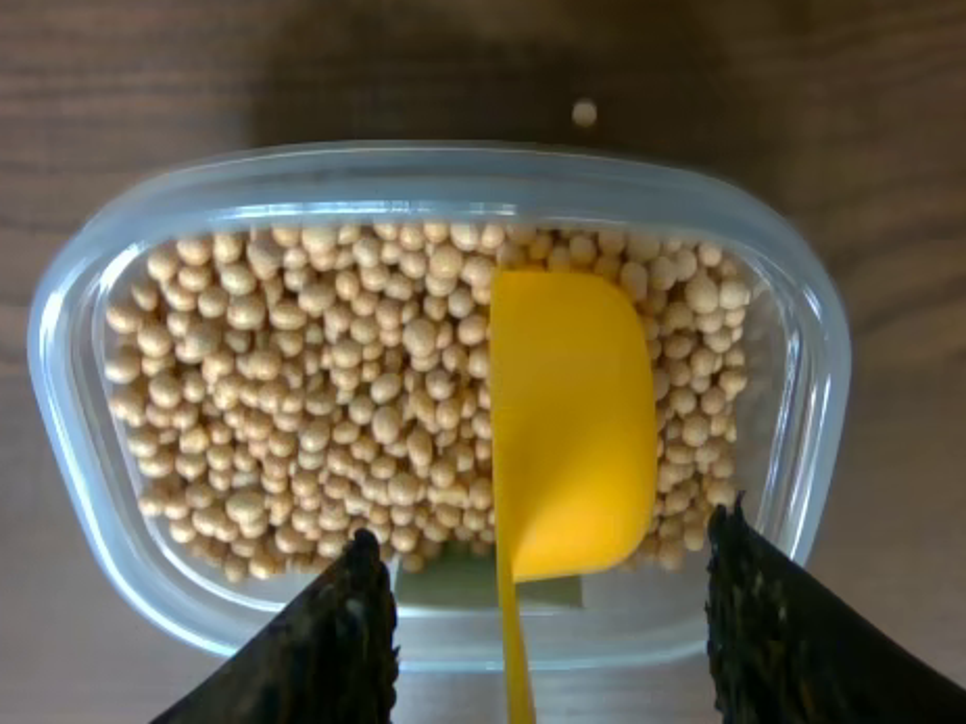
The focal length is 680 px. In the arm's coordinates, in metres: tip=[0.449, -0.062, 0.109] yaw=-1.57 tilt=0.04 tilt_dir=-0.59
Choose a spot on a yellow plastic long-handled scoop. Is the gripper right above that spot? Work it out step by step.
Yellow plastic long-handled scoop: at (570, 368)
Where the gripper would land: (525, 451)
Error right in the picture ≈ 0.008 m
Error up in the picture ≈ 0.014 m
Picture right, in the arm's axes = (cos(yaw), sin(yaw)) = (cos(-1.57), sin(-1.57)) = (0.001, -1.000)
Picture up, in the arm's axes = (-sin(yaw), cos(yaw)) = (1.000, 0.001)
Move = error right · picture right + error up · picture up = 0.008 · (0.001, -1.000) + 0.014 · (1.000, 0.001) = (0.014, -0.008) m
Goal = tip + move = (0.449, -0.062) + (0.014, -0.008) = (0.463, -0.070) m
Length of the move = √(0.014² + (-0.008)²) = 0.016 m
Lined up (within 0.02 m)? 0.016 < 0.02, so yes
